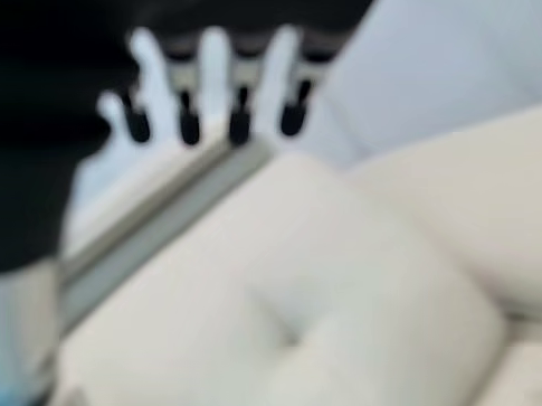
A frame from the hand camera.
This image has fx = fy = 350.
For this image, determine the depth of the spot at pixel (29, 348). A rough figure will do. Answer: 10 centimetres
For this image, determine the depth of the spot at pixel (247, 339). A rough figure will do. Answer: 47 centimetres
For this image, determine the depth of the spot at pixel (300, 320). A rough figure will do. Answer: 50 centimetres
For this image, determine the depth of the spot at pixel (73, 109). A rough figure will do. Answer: 6 centimetres
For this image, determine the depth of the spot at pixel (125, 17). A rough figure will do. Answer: 5 centimetres
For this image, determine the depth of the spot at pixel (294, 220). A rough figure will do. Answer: 54 centimetres
